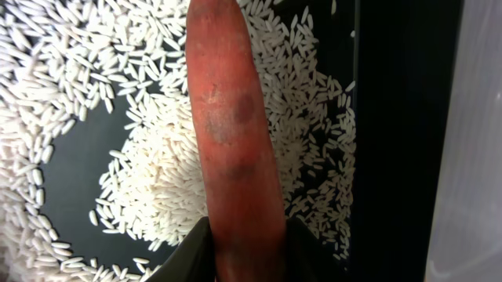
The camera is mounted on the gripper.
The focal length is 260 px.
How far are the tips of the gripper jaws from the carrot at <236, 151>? 3.6 cm
